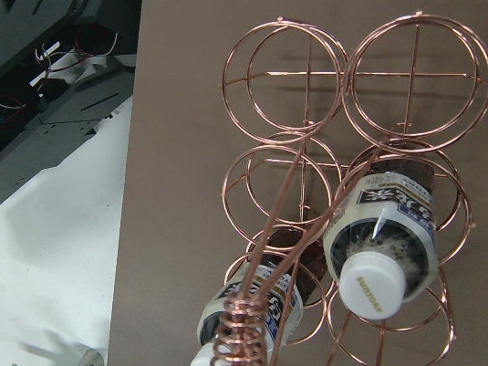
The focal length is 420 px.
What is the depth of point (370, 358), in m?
0.44
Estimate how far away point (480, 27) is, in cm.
36.3
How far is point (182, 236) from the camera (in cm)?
50.5
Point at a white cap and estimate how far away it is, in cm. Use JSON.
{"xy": [371, 284], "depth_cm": 23.7}
